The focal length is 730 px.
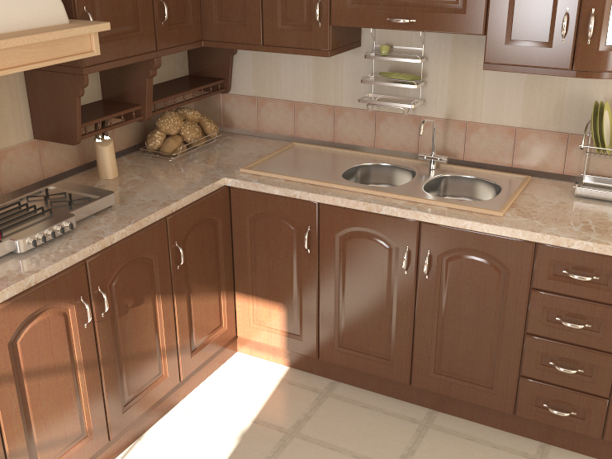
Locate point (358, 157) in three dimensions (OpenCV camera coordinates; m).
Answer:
(0.22, -0.31, 3.16)

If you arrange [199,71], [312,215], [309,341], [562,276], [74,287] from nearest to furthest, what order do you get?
1. [74,287]
2. [562,276]
3. [312,215]
4. [309,341]
5. [199,71]

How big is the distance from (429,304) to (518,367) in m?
0.38

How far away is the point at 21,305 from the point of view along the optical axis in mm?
2095

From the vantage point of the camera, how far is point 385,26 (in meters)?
2.71

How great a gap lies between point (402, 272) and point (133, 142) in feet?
4.55

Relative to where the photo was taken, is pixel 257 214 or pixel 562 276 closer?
pixel 562 276

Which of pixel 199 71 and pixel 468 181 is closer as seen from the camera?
pixel 468 181

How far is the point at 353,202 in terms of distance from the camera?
2696 mm

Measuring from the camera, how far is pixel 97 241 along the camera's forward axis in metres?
2.36

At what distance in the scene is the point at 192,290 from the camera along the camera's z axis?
9.38 ft

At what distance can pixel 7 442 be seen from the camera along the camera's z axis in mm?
2144

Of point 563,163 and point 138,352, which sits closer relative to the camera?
point 138,352

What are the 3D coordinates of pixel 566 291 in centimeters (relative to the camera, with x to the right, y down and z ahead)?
(87, 21, 243)

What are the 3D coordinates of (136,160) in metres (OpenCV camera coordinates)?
(-0.73, -0.30, 3.15)

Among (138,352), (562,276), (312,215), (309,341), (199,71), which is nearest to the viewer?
(562,276)

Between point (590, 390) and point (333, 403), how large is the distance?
973mm

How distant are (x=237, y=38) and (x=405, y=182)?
3.01ft

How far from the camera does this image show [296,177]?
2.88 meters

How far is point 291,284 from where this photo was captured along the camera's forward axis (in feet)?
9.77

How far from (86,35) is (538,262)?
1.67 meters

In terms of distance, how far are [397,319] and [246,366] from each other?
767mm

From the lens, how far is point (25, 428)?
2.20m
